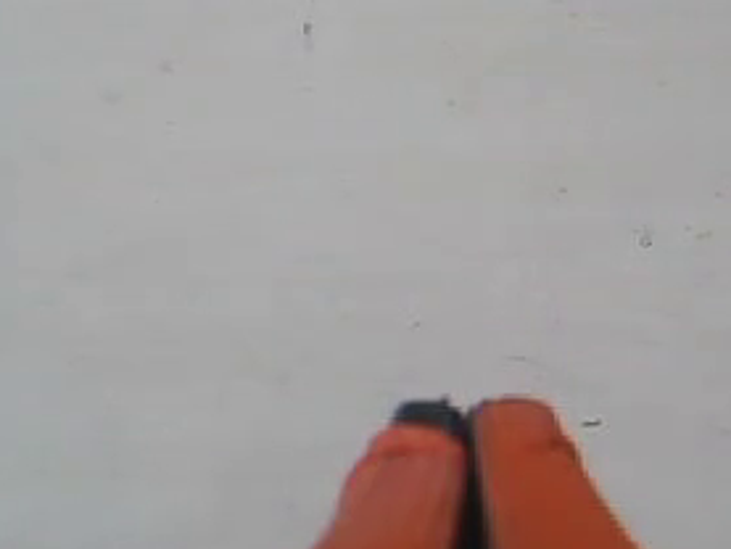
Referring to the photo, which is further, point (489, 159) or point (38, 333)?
point (489, 159)

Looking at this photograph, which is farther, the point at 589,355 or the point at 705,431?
the point at 589,355

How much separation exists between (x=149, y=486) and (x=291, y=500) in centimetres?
3.8

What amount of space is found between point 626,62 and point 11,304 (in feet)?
0.778

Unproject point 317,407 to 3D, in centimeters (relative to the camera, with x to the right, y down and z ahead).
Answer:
(-1.3, 3.6, 36.7)

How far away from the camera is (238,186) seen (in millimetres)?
447

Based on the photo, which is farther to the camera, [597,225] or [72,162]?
[72,162]

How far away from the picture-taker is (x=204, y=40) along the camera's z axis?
0.521 metres

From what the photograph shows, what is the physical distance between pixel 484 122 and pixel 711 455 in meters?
0.167

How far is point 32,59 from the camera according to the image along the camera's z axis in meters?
0.520

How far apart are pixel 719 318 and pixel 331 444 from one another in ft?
0.391

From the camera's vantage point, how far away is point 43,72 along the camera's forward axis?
51.3cm

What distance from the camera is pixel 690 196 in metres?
0.421

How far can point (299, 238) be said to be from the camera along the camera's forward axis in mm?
422

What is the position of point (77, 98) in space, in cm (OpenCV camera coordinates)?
(-10.7, -6.6, 49.6)

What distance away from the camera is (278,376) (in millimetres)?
377

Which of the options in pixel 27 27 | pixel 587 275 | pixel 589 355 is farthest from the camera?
pixel 27 27

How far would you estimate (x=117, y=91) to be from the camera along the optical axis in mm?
499

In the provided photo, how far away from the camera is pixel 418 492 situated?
0.323 ft

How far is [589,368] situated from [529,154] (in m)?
0.104

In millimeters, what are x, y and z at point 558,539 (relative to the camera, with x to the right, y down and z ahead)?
(13, 18, 91)

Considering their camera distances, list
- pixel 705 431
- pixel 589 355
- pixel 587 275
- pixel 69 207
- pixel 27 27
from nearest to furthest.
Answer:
pixel 705 431
pixel 589 355
pixel 587 275
pixel 69 207
pixel 27 27

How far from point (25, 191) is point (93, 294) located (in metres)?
0.064
